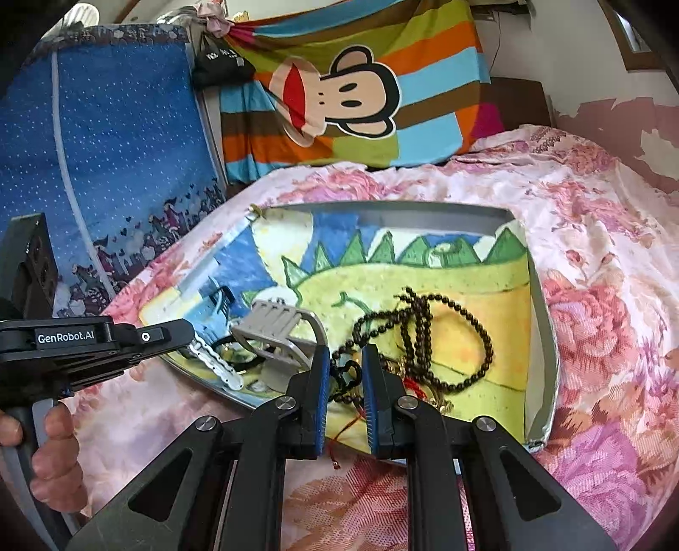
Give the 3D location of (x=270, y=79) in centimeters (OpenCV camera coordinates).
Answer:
(-39.7, -116.2, 108.9)

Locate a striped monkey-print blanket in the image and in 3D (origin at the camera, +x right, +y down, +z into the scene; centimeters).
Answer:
(360, 93), at (10.2, -102.2, 110.2)

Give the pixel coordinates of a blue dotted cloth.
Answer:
(119,139)

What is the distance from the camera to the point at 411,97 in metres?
1.006

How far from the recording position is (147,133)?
2.332 ft

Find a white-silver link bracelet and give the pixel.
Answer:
(217, 364)

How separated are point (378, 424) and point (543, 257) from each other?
284 mm

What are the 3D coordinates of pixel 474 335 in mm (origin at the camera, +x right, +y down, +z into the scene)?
(97, 36, 170)

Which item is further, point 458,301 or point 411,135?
point 411,135

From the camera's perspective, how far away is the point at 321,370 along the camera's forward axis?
0.328 ft

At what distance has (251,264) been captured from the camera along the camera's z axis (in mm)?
314

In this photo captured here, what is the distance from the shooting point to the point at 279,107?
110.7 cm

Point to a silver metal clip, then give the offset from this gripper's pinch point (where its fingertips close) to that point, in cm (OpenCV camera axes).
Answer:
[282, 328], offset (-3.6, -1.1, 2.1)

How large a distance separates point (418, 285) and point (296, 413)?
176 millimetres

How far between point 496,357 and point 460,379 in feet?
0.103

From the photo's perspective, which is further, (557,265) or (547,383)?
(557,265)

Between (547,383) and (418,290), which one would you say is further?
(418,290)

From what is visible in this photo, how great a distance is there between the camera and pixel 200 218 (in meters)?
1.076

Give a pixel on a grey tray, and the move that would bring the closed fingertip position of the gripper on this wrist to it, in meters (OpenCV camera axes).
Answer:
(545,339), offset (0.128, -0.002, -0.004)

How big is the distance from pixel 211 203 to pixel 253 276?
3.574ft

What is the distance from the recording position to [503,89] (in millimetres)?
962

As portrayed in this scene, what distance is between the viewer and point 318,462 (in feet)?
0.463
